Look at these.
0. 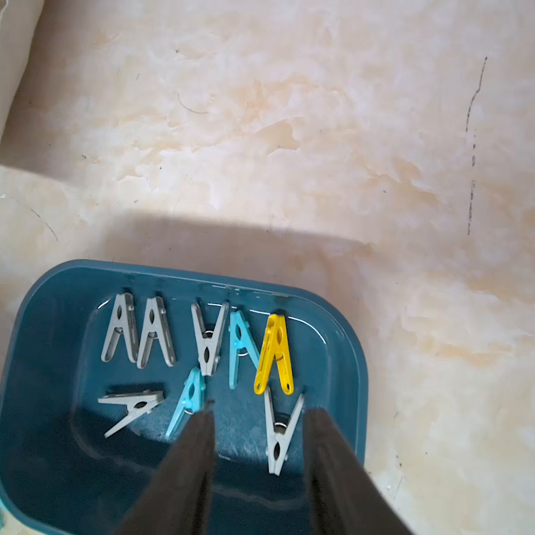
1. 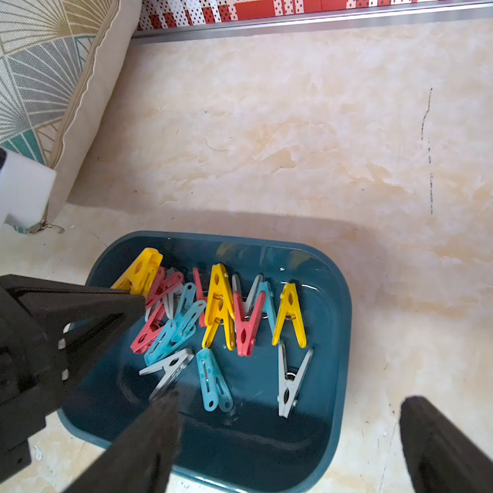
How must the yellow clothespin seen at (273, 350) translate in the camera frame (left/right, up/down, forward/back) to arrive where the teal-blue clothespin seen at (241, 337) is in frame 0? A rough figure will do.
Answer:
1 inch left / 0 inches up / 0 inches forward
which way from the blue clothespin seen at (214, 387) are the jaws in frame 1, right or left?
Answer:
right
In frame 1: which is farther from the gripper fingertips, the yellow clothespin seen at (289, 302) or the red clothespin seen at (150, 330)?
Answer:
the red clothespin
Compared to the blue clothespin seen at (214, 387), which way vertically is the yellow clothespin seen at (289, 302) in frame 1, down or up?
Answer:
up
